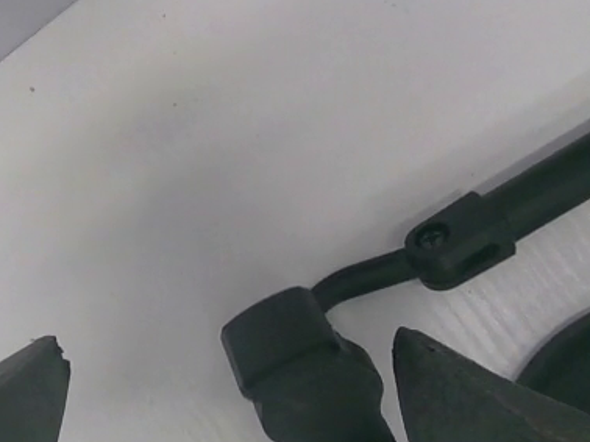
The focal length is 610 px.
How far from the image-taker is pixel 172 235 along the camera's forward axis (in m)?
0.21

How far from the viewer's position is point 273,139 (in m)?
0.21

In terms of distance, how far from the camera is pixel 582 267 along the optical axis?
0.657ft

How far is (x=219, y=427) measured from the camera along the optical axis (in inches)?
7.99

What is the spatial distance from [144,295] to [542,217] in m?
0.13

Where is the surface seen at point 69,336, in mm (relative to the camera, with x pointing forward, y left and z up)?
(209, 81, -41)

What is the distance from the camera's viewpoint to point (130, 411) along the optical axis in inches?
8.08

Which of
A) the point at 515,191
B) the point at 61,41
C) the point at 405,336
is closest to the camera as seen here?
the point at 405,336

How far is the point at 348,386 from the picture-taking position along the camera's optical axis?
0.541 ft

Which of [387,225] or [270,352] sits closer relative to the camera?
[270,352]

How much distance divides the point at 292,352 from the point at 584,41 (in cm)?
13.9

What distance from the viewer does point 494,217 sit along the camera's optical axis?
0.615 ft

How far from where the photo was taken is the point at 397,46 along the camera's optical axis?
0.21 m

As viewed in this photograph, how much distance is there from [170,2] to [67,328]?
120 millimetres

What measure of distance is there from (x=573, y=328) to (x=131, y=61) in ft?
0.56

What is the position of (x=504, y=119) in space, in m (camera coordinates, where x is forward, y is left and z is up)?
(0.205, -0.067, 0.032)

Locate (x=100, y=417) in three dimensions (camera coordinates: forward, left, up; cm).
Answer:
(20.6, 6.9, -7.0)

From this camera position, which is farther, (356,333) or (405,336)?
(356,333)

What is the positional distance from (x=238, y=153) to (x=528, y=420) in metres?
0.14

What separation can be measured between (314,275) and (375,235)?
0.02 metres

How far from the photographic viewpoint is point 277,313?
0.15 metres

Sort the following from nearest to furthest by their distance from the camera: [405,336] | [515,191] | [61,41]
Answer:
1. [405,336]
2. [515,191]
3. [61,41]

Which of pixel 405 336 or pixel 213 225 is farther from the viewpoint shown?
pixel 213 225
